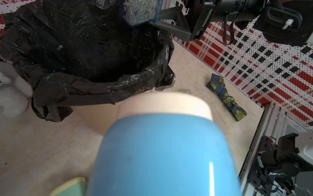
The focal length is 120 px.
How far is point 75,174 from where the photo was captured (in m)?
0.335

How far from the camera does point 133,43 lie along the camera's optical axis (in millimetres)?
308

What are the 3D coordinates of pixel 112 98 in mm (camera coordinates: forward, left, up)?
(152, 54, -1)

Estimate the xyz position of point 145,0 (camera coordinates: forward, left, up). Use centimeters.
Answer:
(16.3, 1.4, 12.2)

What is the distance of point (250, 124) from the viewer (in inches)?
19.71

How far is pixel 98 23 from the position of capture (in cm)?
28.7

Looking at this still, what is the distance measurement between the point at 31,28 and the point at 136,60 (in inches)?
8.05

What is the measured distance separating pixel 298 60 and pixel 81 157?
826mm

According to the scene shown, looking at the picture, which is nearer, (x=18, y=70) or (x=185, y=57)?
(x=18, y=70)

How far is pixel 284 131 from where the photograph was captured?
1.667 feet

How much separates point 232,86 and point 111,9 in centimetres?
59.4

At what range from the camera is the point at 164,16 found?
0.685ft

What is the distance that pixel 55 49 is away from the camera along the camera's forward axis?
0.220 m

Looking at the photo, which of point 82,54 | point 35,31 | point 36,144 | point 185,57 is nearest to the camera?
point 35,31

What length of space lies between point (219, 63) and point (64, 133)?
754 millimetres

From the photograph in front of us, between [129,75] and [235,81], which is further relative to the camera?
[235,81]

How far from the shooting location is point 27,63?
0.146 m

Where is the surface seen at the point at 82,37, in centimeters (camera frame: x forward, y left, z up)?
(28.7, 17.1, 13.2)

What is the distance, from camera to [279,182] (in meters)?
0.394

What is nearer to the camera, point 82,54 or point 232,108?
point 82,54

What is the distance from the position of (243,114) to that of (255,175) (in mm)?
206

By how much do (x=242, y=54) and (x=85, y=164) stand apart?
2.475ft

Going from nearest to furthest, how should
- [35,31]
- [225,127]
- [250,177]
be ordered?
[35,31]
[250,177]
[225,127]
